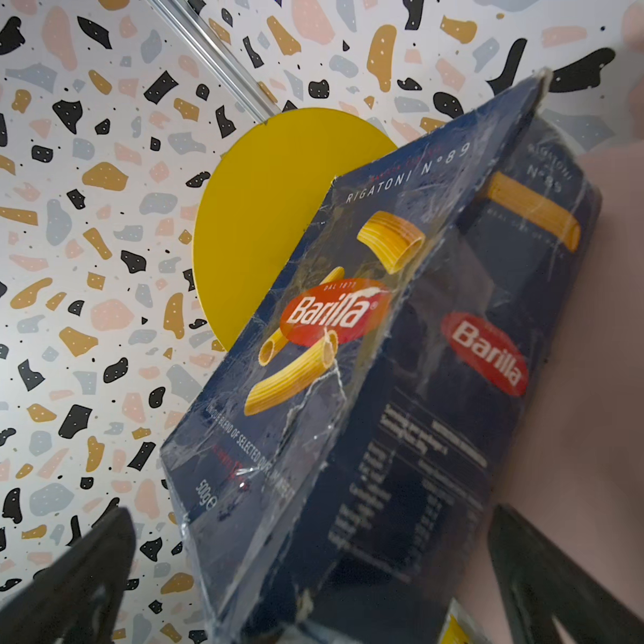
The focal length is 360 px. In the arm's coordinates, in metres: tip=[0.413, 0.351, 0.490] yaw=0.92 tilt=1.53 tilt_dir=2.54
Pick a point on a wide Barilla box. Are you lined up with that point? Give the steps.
Wide Barilla box: pixel (336, 448)
Going straight down, the gripper lands at: (308, 524)
Gap right in the image ≈ 0.017 m
Gap up in the image ≈ 0.009 m
Image right, in the arm's axes = (cos(yaw), sin(yaw)) = (cos(0.92), sin(0.92)) = (0.606, 0.796)
Image up, in the arm's axes = (-sin(yaw), cos(yaw)) = (-0.796, 0.606)
Move = gap right · image right + gap up · image up = 0.017 · (0.606, 0.796) + 0.009 · (-0.796, 0.606) = (0.003, 0.019) m
New position = tip + move = (0.413, 0.351) + (0.003, 0.019) = (0.416, 0.370) m
Distance to move = √(0.003² + 0.019²) = 0.019 m
Lined up (within 0.02 m)? 0.019 < 0.02, so yes
